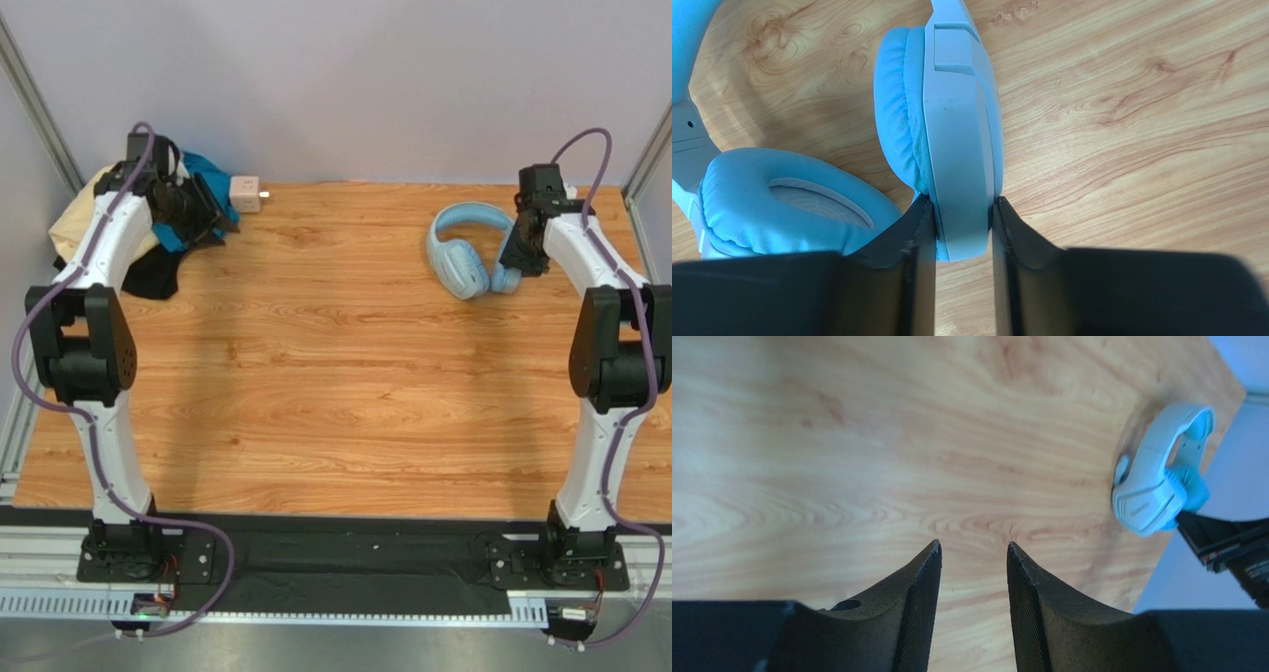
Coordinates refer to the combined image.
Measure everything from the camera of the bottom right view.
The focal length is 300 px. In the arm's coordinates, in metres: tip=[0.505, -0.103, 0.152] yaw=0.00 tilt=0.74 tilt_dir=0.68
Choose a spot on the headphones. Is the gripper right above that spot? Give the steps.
Headphones: at (1159, 479)
Where the gripper would land: (876, 471)
Gap right in the image ~ 0.372 m
Gap up in the image ~ -0.062 m
Image right, in the arm's axes = (cos(yaw), sin(yaw)) = (cos(0.00), sin(0.00)) = (1.000, 0.000)
Image up, in the arm's axes = (-sin(yaw), cos(yaw)) = (0.000, 1.000)
Move = gap right * image right + gap up * image up = 0.372 * (1.000, 0.000) + (-0.062) * (0.000, 1.000) = (0.372, -0.062) m
Goal = tip + move = (0.505, -0.103) + (0.372, -0.062) = (0.877, -0.165) m
Length of the move = sqrt(0.372**2 + (-0.062)**2) = 0.377 m
Lined up (within 0.02 m)? 0.377 >= 0.02, so no
